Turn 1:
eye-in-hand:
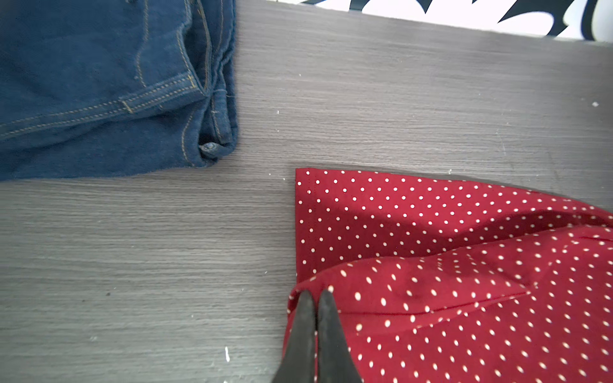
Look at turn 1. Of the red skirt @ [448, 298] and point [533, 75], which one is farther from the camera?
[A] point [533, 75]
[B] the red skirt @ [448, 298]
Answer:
A
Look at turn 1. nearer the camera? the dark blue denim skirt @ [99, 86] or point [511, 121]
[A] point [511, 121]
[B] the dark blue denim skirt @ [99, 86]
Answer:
B
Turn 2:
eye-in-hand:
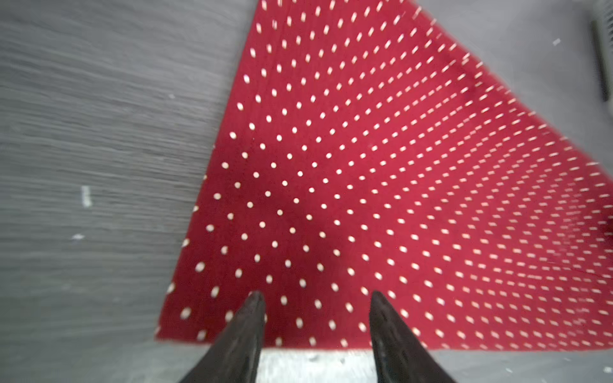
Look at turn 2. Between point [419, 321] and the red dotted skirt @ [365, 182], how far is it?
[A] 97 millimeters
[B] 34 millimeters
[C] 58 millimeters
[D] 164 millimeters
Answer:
A
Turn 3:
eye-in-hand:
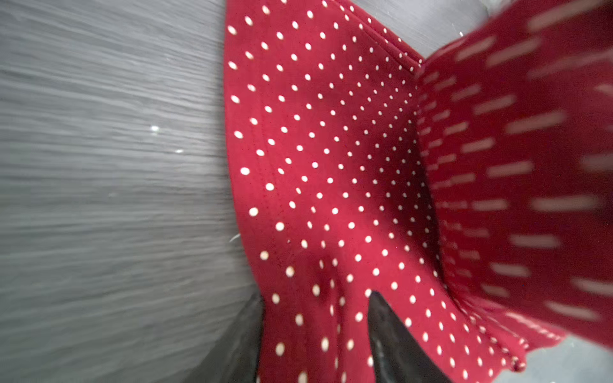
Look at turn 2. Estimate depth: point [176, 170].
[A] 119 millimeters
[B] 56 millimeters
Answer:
A
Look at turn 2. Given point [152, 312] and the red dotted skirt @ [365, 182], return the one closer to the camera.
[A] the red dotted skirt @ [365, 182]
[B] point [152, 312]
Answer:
B
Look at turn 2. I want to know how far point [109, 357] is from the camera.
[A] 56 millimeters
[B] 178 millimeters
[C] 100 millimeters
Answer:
C
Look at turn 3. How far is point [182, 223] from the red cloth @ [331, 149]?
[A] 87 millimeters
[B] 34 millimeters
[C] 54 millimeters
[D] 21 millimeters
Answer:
A
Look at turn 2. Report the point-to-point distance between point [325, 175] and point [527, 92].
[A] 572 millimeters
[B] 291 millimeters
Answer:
B
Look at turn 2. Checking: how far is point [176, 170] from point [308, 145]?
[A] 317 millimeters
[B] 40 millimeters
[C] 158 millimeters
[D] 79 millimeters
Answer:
D
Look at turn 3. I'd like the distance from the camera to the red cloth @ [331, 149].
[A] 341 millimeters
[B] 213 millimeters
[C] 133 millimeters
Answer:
C
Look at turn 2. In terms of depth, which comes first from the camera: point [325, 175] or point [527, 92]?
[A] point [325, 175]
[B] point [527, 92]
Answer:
A
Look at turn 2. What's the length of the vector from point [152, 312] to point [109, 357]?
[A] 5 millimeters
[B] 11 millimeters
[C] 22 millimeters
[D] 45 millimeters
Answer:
C
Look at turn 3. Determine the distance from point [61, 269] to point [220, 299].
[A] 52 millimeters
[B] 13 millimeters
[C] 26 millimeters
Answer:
A
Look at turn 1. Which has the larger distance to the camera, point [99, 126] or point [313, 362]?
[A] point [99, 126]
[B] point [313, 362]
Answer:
A
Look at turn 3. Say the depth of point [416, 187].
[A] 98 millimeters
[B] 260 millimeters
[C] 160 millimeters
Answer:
C
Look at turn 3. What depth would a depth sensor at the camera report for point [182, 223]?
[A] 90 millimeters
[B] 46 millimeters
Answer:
A
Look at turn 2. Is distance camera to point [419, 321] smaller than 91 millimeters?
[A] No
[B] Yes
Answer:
A
